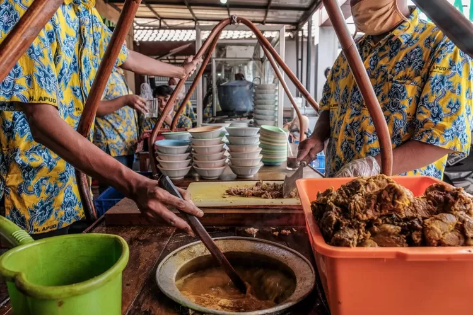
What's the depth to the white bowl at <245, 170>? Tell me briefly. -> 1.68m.
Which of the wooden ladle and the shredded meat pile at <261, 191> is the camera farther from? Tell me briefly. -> The shredded meat pile is deeper.
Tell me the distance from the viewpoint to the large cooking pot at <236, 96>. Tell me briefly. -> About 3.83m.
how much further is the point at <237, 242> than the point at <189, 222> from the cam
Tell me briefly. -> Estimated 0.14m.
